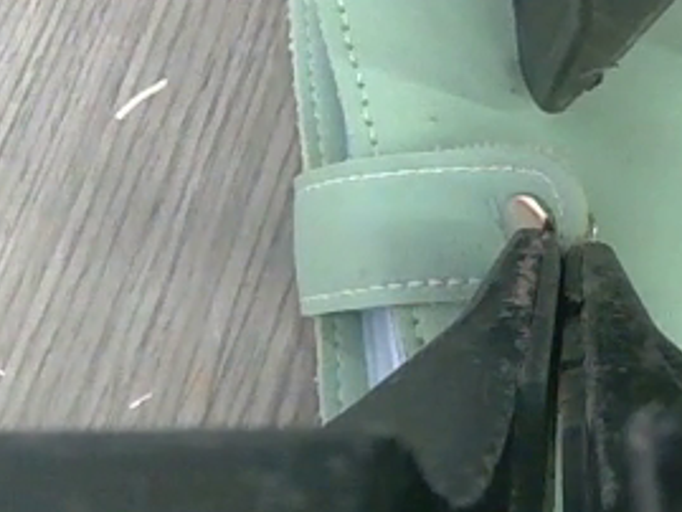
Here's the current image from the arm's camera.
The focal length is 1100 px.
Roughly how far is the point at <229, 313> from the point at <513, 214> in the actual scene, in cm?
roughly 5.4 centimeters

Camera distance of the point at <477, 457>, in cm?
roughly 7.5 centimeters

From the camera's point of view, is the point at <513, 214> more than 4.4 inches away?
yes

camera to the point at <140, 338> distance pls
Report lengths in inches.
roughly 7.2 inches

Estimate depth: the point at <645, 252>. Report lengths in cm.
roughly 15.5 centimeters

